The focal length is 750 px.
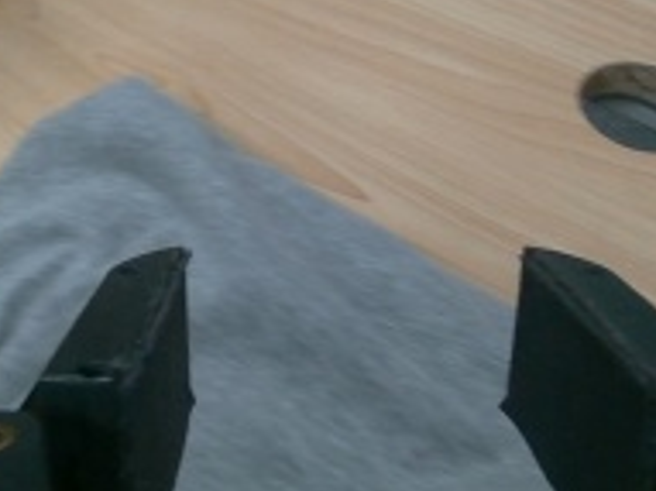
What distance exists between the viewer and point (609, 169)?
280mm

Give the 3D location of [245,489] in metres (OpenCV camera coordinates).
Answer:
(-0.022, 0.064, 0.193)

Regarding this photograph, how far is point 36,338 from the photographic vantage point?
0.210m

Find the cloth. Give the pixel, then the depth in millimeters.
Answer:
(252,413), 203 millimeters

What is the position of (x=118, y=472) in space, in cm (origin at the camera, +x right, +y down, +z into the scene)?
(-2.0, 2.2, 7.0)

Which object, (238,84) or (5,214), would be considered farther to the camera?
(238,84)

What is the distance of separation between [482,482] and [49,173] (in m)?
0.161

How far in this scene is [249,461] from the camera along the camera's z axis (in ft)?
0.646

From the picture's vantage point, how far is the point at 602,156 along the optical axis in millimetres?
284

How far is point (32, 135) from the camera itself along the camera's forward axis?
0.240 meters

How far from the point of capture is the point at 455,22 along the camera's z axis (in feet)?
1.066

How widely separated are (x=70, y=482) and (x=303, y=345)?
0.472ft

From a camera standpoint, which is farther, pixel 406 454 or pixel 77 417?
pixel 406 454

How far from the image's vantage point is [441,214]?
0.873 feet

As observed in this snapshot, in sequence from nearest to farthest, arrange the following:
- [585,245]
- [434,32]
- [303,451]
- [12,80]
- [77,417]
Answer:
[77,417] → [303,451] → [585,245] → [12,80] → [434,32]

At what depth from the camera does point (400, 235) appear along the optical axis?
0.854 feet

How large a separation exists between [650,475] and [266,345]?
14.8 centimetres

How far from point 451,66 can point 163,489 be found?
10.12 inches
